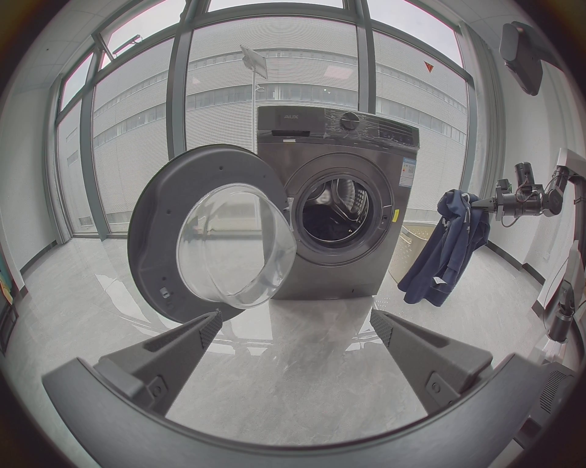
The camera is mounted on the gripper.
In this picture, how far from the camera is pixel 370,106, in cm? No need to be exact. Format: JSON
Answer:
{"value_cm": 88}
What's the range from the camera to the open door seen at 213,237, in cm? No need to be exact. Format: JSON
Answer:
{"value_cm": 29}
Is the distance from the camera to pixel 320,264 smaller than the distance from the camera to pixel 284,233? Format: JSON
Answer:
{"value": false}
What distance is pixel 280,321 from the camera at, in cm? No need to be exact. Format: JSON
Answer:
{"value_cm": 66}
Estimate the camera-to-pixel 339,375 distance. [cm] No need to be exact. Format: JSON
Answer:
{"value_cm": 44}
